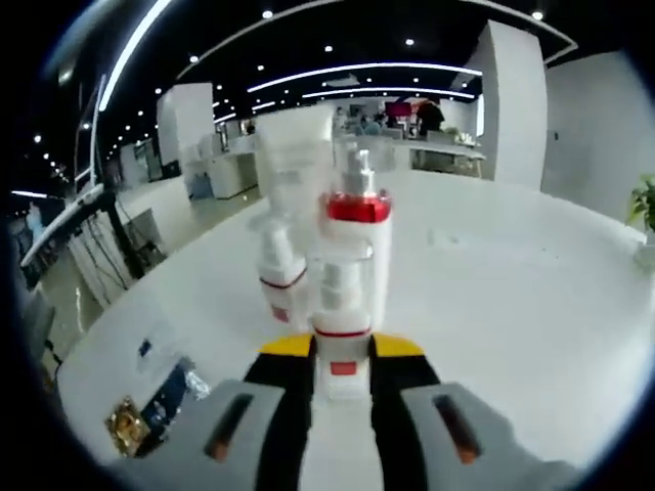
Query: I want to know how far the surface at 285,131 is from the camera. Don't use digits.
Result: Twelve centimetres
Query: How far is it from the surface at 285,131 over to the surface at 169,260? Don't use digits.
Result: Thirty-six centimetres
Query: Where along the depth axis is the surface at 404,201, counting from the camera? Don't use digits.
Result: Forty-nine centimetres
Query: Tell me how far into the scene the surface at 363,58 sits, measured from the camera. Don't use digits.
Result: Three hundred forty centimetres
